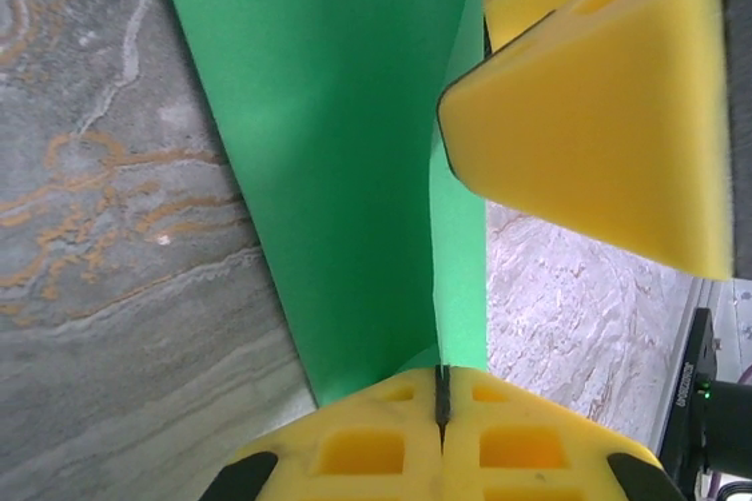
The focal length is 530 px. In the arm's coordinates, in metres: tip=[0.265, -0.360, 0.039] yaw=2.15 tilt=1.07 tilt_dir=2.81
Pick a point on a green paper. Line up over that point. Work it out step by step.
Green paper: at (330, 35)
Going straight down, the gripper lands at: (346, 382)
Offset right in the image ≈ -0.011 m
Offset up in the image ≈ 0.068 m
Image right, in the arm's axes = (cos(yaw), sin(yaw)) = (cos(2.15), sin(2.15)) = (-0.547, 0.837)
Image up, in the arm's axes = (-sin(yaw), cos(yaw)) = (-0.837, -0.547)
Move = offset right × image right + offset up × image up = -0.011 × (-0.547, 0.837) + 0.068 × (-0.837, -0.547) = (-0.051, -0.046) m
Target = tip + move = (0.265, -0.360) + (-0.051, -0.046) = (0.214, -0.406) m
Distance to move = √((-0.051)² + (-0.046)²) = 0.069 m
Already lined up (within 0.02 m)? 0.069 ≥ 0.02, so no
